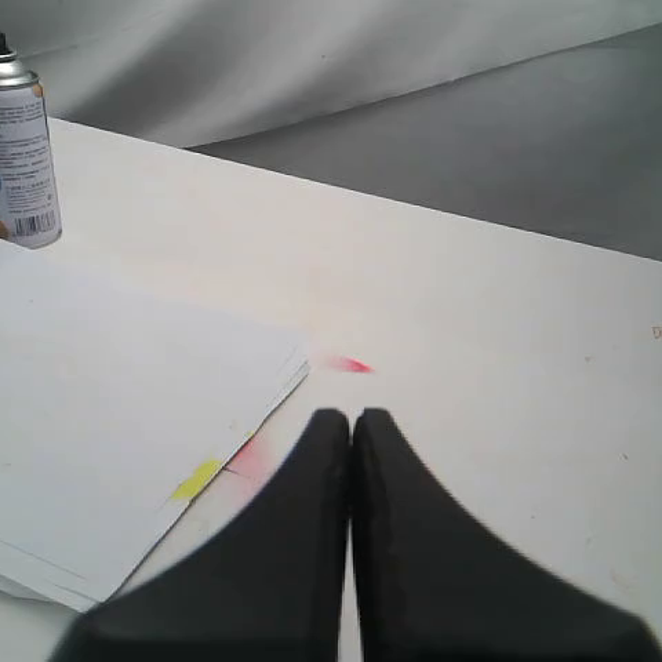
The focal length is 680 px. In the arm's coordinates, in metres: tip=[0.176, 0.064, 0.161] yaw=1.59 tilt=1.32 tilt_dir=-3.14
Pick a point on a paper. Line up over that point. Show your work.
Paper: pixel (68, 415)
Where the gripper would land: below the image
Offset right in the image ≈ -0.141 m
Offset up in the image ≈ 0.212 m
Image right, in the arm's axes = (cos(yaw), sin(yaw)) = (cos(1.59), sin(1.59)) = (-0.019, 1.000)
Image up, in the arm's axes = (-sin(yaw), cos(yaw)) = (-1.000, -0.019)
Move = offset right · image right + offset up · image up = -0.141 · (-0.019, 1.000) + 0.212 · (-1.000, -0.019) = (-0.209, -0.145) m
Target = tip + move = (0.176, 0.064) + (-0.209, -0.145) = (-0.033, -0.081) m
Length of the move = √((-0.209)² + (-0.145)²) = 0.254 m
Lined up before the move (within 0.02 m)? 0.254 ≥ 0.02, so no
